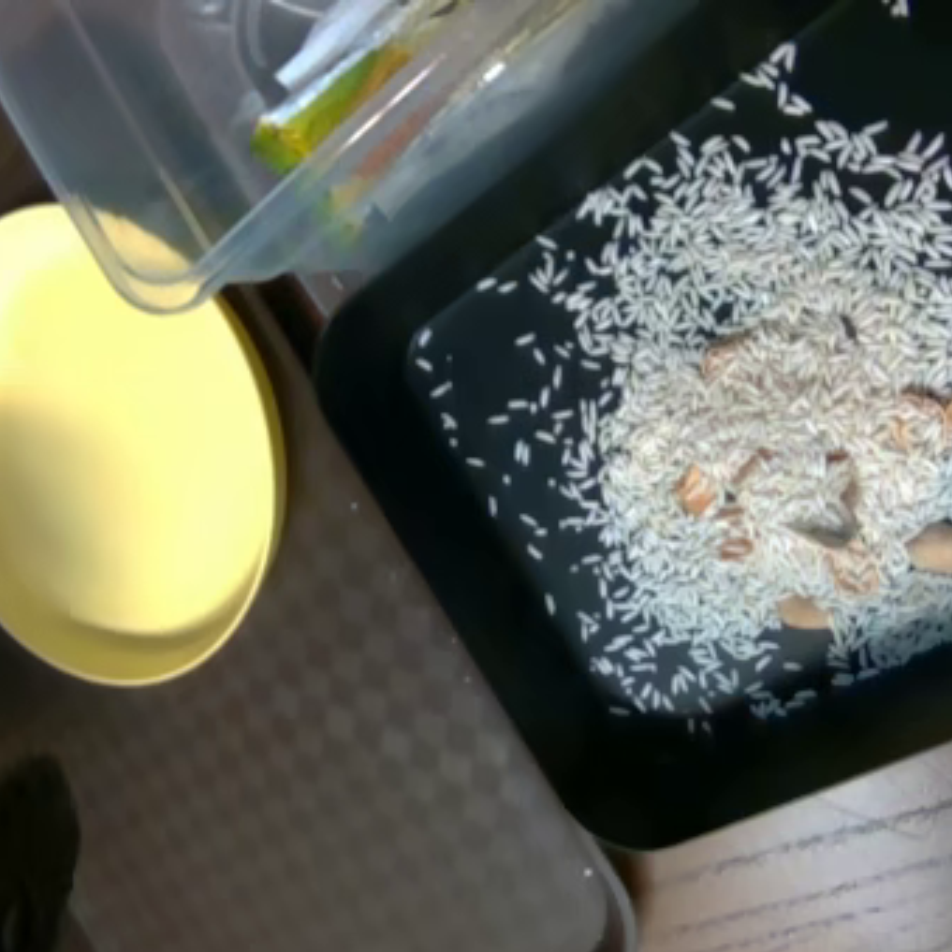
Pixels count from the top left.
The side-to-side move that centers the gripper on the yellow plate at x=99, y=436 is 7 inches to the left.
Measured along the approach axis, the fingertips are short of the yellow plate by 11 inches.
